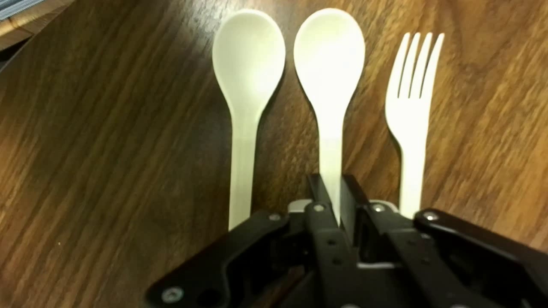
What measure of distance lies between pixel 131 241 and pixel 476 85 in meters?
0.212

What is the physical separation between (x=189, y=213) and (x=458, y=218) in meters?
0.129

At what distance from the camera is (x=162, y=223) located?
0.563 ft

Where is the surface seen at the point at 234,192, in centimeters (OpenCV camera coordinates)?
(-2.2, 2.0, 16.8)

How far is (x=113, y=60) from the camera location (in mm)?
166

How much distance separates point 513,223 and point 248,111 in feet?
0.550

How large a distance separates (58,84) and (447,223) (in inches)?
7.65

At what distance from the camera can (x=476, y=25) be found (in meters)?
0.178

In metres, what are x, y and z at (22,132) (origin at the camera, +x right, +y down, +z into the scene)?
(-0.133, -0.012, 0.165)

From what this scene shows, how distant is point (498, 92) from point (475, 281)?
124 millimetres

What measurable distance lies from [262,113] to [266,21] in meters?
0.048

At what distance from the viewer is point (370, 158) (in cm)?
17.7

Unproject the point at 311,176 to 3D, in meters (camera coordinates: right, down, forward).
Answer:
(0.018, 0.011, 0.163)

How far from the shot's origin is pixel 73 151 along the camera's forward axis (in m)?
0.167

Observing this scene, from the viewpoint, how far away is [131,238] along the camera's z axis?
6.73 inches

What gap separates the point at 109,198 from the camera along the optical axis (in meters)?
0.169

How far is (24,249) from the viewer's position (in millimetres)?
168

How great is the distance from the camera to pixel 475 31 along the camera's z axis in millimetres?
178
